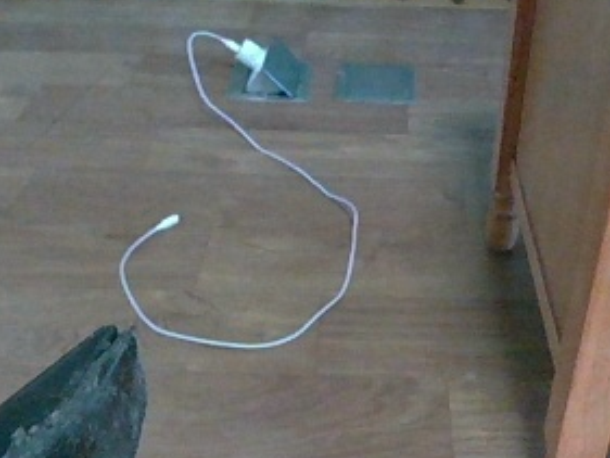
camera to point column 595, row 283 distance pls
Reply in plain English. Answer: That's 498 mm.
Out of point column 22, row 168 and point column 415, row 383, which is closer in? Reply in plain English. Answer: point column 415, row 383
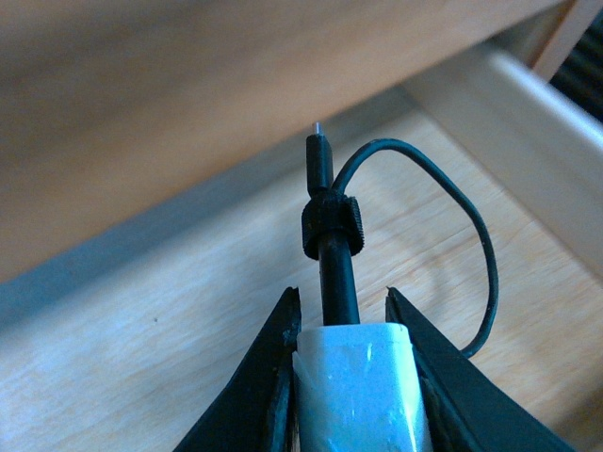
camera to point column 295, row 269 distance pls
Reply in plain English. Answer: That's 261 mm.
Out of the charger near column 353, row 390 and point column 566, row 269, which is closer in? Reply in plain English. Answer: the charger near column 353, row 390
